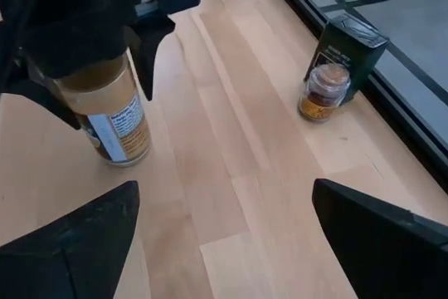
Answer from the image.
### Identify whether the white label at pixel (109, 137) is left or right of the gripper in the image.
Easy: left.

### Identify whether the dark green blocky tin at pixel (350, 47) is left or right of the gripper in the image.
Easy: right.

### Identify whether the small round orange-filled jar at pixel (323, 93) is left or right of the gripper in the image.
Easy: right.

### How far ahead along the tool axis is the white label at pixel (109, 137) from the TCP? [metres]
That'd be 0.128 metres.

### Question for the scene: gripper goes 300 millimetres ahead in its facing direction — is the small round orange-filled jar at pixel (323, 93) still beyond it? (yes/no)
no

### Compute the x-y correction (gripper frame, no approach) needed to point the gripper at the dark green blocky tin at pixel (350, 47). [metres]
It's 0.141 metres to the right and 0.057 metres up.

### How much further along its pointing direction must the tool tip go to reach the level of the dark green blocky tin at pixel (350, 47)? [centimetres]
Approx. 18.8 centimetres.

